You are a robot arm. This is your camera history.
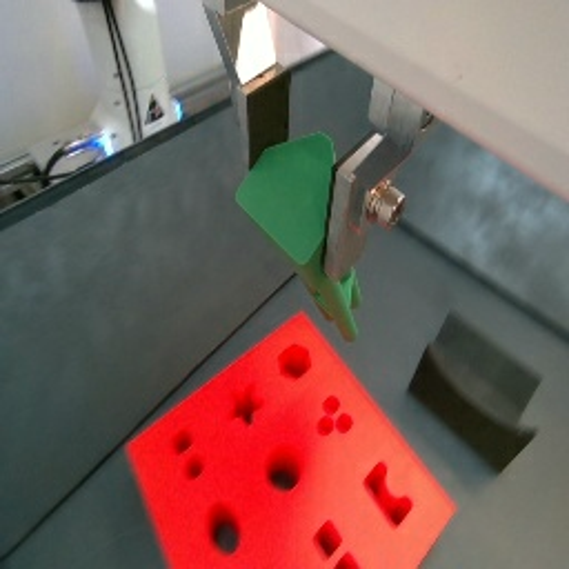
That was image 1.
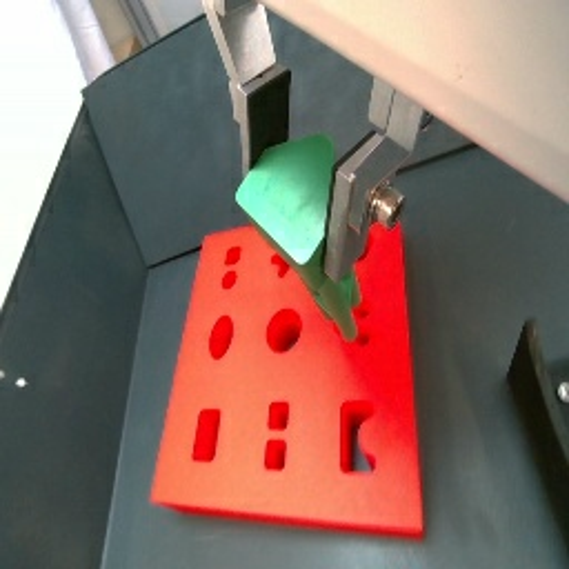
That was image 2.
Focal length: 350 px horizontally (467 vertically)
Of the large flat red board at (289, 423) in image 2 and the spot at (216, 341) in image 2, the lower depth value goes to the large flat red board at (289, 423) in image 2.
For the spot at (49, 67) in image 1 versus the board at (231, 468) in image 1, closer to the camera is the board at (231, 468) in image 1.
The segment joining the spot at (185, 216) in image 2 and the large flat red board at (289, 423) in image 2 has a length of 29cm.
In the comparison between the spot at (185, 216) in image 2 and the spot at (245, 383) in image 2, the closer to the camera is the spot at (245, 383) in image 2.
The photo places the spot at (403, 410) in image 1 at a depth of 44cm.
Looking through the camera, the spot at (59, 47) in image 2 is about 50cm away.
